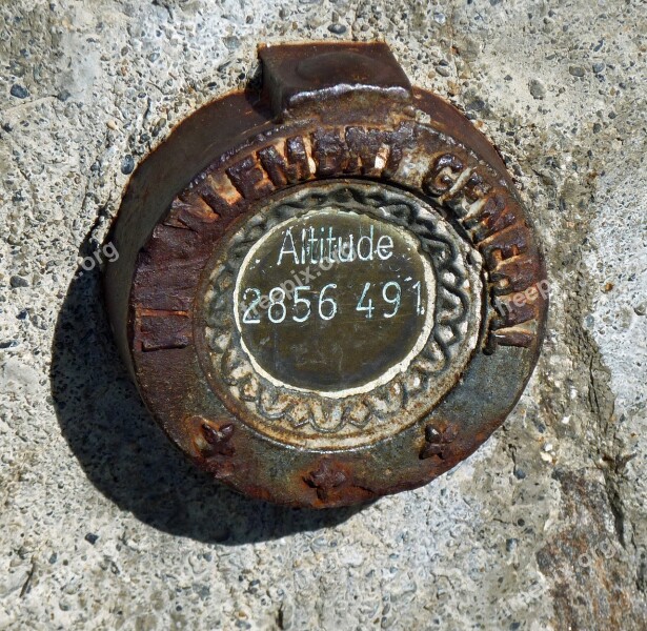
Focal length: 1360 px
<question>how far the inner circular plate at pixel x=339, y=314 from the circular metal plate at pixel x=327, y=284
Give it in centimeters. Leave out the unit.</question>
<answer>0.7</answer>
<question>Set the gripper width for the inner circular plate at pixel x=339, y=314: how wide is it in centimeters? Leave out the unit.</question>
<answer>6.2</answer>
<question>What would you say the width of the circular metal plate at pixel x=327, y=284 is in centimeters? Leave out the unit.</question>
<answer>8.9</answer>
